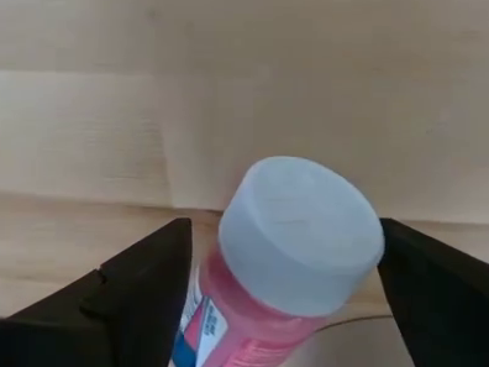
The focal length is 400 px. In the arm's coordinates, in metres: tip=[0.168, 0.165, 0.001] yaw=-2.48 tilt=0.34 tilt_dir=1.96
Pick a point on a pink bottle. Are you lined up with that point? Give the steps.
Pink bottle: pixel (272, 273)
Where the gripper would land: (288, 232)
Gap right in the picture ≈ -0.004 m
Gap up in the picture ≈ 0.005 m, after correcting for the viewing angle (in raw pixels, the point is below the landing spot)
Picture right, in the arm's axes = (cos(yaw), sin(yaw)) = (cos(-2.48), sin(-2.48)) = (-0.789, -0.614)
Picture up, in the arm's axes = (-sin(yaw), cos(yaw)) = (0.614, -0.789)
Move = gap right × picture right + gap up × picture up = -0.004 × (-0.789, -0.614) + 0.005 × (0.614, -0.789) = (0.006, -0.001) m
New position = tip + move = (0.168, 0.165) + (0.006, -0.001) = (0.174, 0.164) m
Length of the move = √(0.006² + (-0.001)²) = 0.006 m
Lined up (within 0.02 m)? 0.006 < 0.02, so yes
